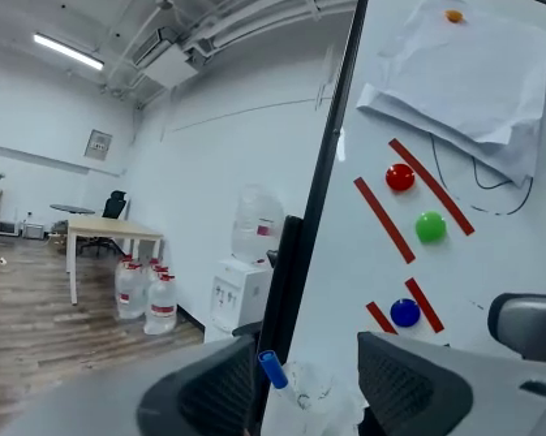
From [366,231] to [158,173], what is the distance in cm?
307.5

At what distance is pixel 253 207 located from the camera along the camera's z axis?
1.247 m

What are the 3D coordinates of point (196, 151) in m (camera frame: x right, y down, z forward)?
(-0.864, -0.744, 2.164)

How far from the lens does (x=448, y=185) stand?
150 millimetres

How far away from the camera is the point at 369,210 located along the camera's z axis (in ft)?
0.626

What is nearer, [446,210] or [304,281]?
[446,210]

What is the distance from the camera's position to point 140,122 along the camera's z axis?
376.5 cm

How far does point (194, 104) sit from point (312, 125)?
1.902 m

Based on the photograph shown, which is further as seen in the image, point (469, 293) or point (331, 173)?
point (331, 173)

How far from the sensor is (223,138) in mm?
1918

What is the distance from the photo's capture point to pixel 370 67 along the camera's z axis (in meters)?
0.192

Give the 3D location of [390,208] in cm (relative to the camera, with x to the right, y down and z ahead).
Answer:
(11.9, -1.2, 17.9)

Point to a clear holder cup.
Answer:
[304,415]

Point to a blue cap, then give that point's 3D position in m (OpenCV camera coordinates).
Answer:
(270,368), at (-0.007, 0.138, 0.152)

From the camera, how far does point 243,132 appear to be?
1.772 metres

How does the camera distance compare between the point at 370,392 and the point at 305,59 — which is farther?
the point at 305,59

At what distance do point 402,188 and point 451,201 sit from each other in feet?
0.174

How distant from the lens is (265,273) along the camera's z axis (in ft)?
4.041

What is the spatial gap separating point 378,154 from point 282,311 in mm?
216
